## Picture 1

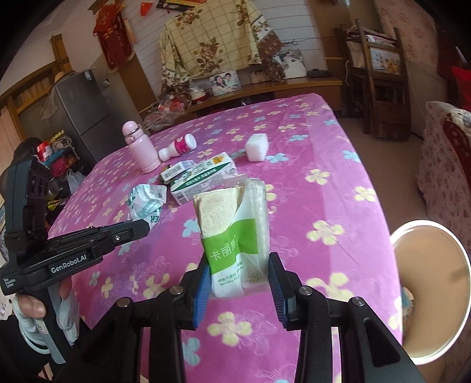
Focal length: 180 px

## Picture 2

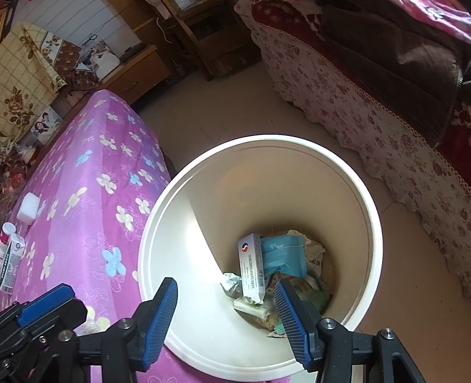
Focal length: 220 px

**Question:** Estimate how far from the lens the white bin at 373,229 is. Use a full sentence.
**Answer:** The image puts the white bin at 373,229 at a depth of 15.5 cm.

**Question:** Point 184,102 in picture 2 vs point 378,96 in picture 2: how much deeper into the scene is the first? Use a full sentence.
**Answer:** Point 184,102 in picture 2 sits deeper in the scene than point 378,96 in picture 2, by 93.8 cm.

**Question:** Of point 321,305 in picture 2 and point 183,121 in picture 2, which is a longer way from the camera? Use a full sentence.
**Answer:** Checking point 321,305 in picture 2 against point 183,121 in picture 2, the farther from the camera turns out to be point 183,121 in picture 2.

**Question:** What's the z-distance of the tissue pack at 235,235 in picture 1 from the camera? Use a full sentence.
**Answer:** Measured from the camera, the tissue pack at 235,235 in picture 1 is 10.8 cm away.

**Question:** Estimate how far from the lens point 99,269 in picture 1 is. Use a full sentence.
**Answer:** The depth of point 99,269 in picture 1 is 27.0 cm.

